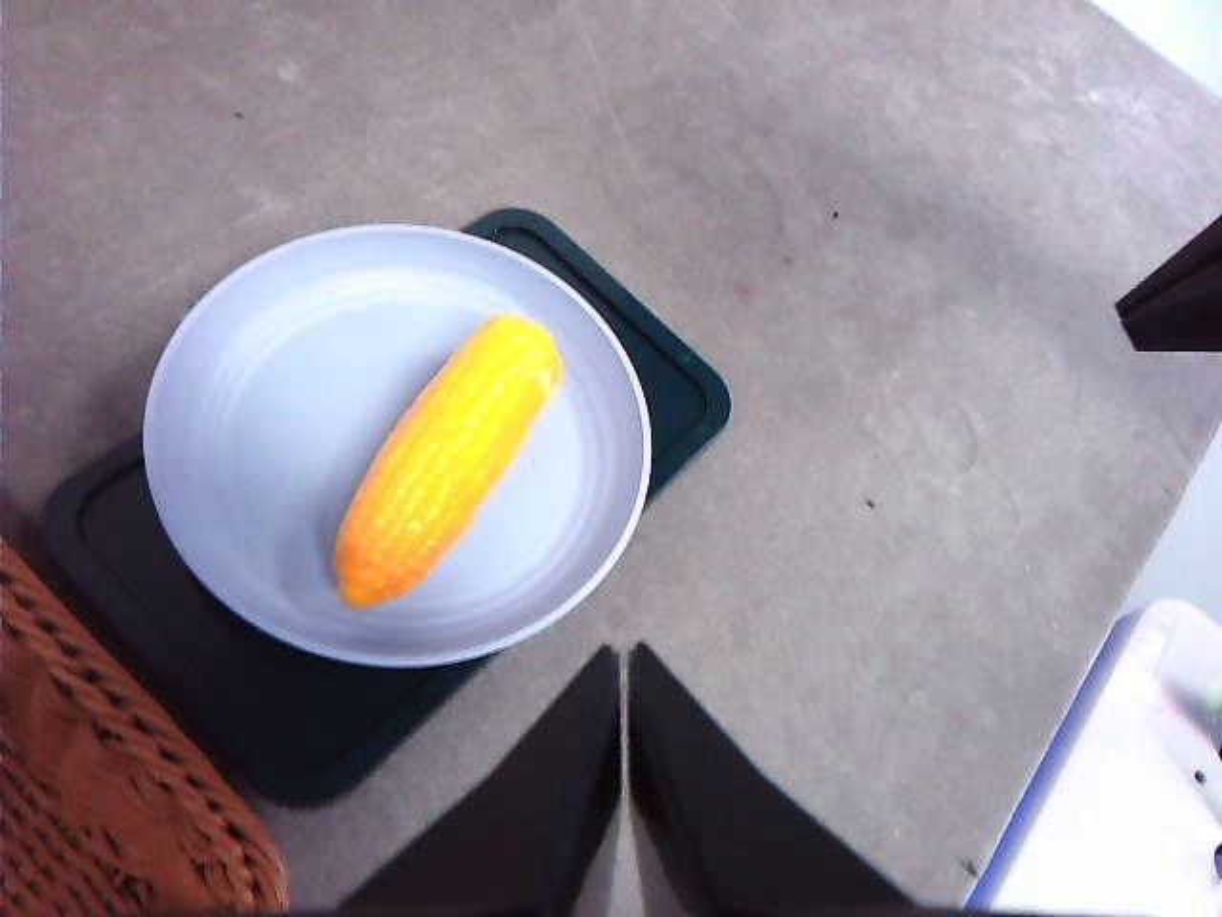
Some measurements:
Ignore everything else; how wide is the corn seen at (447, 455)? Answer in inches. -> roughly 1.8 in
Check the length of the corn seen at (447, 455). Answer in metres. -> roughly 0.142 m
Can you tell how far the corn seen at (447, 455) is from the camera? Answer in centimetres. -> roughly 34.2 cm
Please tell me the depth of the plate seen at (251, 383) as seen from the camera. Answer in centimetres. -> roughly 37.0 cm
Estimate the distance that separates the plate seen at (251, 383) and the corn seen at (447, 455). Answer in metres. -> roughly 0.098 m
